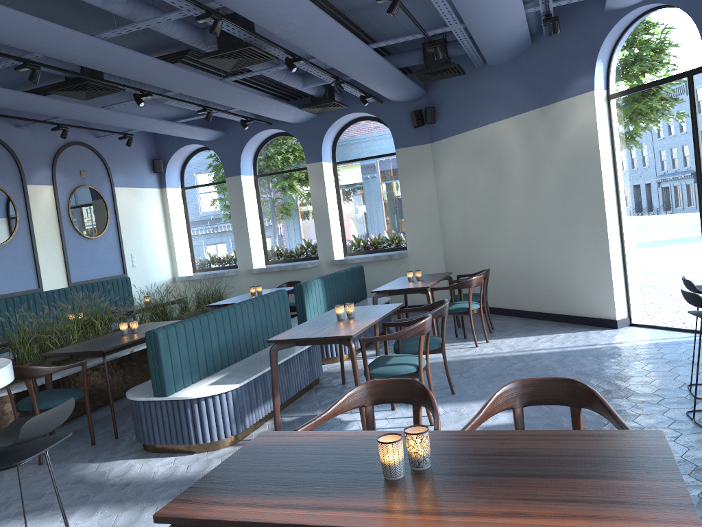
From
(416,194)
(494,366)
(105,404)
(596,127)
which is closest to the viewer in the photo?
(494,366)

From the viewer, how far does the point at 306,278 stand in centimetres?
1068

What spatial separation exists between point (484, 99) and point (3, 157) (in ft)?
21.8

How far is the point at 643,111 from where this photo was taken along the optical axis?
6450 millimetres

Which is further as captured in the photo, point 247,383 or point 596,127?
point 596,127

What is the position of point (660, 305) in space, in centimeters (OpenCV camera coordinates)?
(335, 45, 659)

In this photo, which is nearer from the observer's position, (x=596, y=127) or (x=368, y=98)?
(x=596, y=127)

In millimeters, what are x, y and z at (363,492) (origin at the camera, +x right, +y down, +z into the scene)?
(37, 663, 1762)

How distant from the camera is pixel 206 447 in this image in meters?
4.50

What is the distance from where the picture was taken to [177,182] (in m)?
11.8

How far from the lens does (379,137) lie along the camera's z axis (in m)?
10.5

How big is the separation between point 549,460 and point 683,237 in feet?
17.4

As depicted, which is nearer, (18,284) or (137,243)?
(18,284)

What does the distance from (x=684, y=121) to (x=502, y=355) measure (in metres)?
2.96

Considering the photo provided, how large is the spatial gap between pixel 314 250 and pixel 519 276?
414 cm

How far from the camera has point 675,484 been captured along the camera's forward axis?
1.57m

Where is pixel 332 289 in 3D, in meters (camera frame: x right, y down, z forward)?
(-0.23, 0.33, 7.71)

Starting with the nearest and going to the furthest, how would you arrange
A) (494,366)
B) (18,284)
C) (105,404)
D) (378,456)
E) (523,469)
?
(523,469) < (378,456) < (494,366) < (105,404) < (18,284)

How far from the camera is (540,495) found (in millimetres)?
1612

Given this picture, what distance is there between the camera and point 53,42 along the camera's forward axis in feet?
17.0

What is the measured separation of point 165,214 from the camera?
37.8ft

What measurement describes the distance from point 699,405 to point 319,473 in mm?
3394

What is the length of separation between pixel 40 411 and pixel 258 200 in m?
7.08
